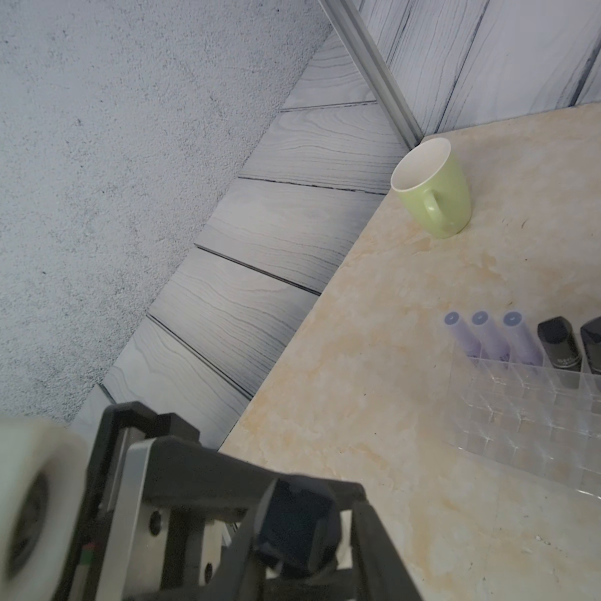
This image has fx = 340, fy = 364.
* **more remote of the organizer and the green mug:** green mug
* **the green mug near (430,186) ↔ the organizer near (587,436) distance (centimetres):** 28.2
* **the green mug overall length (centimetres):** 11.9
